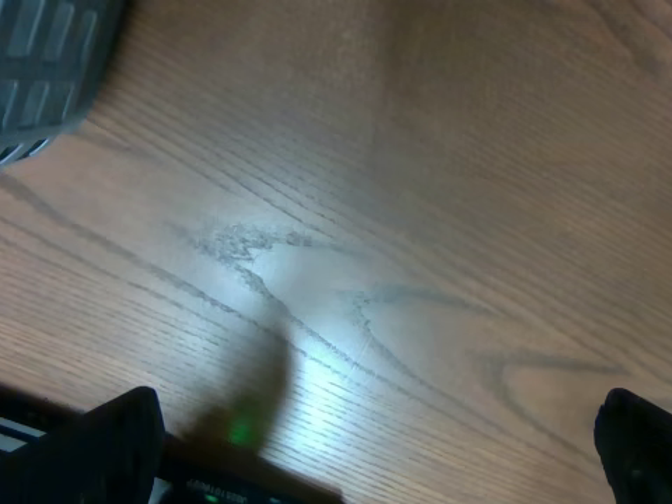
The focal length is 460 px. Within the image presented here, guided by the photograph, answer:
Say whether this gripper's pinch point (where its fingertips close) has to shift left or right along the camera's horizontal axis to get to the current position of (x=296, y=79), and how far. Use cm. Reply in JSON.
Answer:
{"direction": "left", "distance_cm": 3.2}

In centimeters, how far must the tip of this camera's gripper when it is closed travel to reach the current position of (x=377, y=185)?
21.5

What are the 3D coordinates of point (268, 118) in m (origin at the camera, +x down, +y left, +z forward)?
(-0.083, 0.041, 0.288)

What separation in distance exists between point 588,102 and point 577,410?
0.227m

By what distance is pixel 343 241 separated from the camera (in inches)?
12.08

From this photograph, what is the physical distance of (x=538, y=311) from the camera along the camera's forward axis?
1.023 ft

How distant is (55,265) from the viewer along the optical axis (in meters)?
0.325

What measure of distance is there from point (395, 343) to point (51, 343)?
246mm

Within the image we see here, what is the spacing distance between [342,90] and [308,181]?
6.0 cm

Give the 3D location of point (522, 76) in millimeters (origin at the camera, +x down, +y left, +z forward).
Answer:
(-109, -115, 270)

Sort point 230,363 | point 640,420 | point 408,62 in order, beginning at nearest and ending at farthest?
point 640,420 < point 408,62 < point 230,363

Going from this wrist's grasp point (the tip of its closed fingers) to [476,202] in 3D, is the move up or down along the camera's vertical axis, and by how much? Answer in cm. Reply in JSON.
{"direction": "up", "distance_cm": 6.7}

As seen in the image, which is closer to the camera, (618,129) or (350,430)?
(618,129)

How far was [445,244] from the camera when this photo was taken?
0.993 ft

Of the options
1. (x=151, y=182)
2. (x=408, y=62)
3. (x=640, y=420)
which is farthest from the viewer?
(x=151, y=182)

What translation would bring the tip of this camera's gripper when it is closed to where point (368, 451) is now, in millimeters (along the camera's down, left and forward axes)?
(122, -18, 258)

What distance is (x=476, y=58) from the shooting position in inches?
10.58

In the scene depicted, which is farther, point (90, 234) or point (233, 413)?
point (233, 413)

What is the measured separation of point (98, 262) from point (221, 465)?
0.181 meters

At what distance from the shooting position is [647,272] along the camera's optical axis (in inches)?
11.75

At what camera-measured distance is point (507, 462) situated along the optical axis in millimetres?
349

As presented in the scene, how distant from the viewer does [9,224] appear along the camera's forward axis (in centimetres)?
31.9

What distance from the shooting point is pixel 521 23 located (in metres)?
0.262

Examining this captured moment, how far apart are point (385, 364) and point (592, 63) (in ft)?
0.794

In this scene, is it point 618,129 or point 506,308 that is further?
point 506,308

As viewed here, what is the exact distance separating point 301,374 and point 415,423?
95 millimetres

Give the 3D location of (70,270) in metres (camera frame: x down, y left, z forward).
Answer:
(0.013, 0.179, 0.325)
